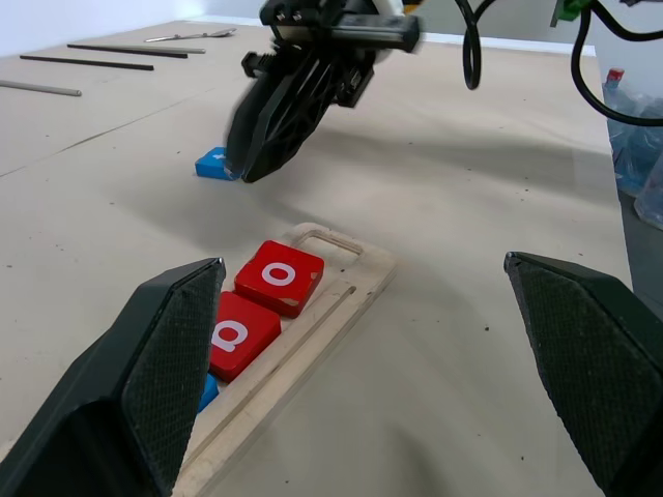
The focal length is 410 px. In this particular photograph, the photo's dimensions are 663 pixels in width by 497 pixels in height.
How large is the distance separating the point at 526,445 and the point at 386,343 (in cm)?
5.8

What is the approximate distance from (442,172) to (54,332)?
235mm

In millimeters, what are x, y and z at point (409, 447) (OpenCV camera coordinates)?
(24, 62, 127)

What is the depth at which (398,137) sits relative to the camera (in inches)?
12.76

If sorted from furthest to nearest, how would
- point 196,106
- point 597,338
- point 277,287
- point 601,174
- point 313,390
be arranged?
point 196,106 → point 601,174 → point 277,287 → point 313,390 → point 597,338

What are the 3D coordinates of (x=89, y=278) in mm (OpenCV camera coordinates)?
(-117, 14, 193)

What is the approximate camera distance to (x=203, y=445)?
0.13m

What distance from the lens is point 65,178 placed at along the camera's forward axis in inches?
10.76

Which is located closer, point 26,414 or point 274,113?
point 26,414

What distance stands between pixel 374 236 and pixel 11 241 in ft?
0.65

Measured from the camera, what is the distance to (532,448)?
0.13 meters

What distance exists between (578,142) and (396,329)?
25.1cm

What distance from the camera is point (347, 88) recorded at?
213mm

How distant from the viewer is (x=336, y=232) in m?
0.21

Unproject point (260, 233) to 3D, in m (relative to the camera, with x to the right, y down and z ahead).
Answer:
(-0.039, -0.009, 0.222)

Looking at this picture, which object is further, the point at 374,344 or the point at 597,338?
the point at 374,344

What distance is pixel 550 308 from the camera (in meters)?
0.08

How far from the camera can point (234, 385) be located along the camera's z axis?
0.14 metres

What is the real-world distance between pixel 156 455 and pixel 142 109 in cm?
38.1

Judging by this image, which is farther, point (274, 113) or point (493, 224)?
point (493, 224)

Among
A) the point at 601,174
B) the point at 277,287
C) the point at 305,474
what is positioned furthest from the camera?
the point at 601,174

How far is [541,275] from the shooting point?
0.289ft

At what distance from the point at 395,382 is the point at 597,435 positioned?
83mm
